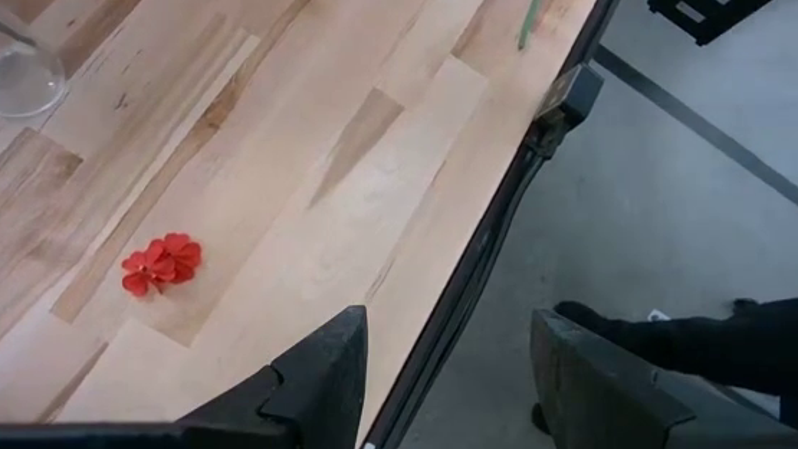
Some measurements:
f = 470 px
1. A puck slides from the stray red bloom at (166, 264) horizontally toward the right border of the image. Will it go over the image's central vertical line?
yes
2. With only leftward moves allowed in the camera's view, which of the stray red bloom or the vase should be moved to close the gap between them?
the stray red bloom
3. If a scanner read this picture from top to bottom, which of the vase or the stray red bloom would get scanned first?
the vase
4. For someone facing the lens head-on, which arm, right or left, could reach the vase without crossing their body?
right
